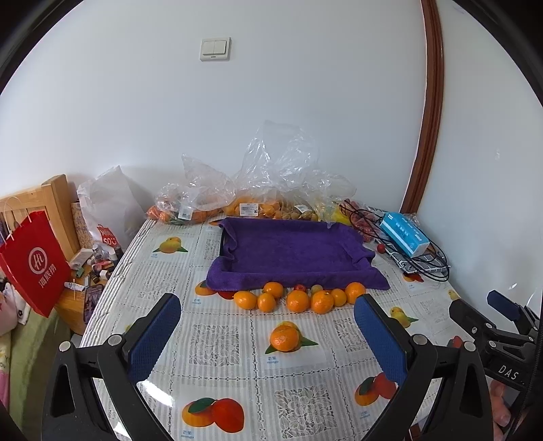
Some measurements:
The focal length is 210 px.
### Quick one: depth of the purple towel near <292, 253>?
~19 in.

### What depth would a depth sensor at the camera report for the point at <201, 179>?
~19 in.

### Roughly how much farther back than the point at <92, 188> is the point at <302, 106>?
~5 in.

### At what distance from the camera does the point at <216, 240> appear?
~20 in.

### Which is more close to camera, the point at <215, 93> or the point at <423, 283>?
The point at <423, 283>.

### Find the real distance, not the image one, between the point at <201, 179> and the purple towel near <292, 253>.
~11 in.

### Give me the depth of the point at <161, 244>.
~18 in.

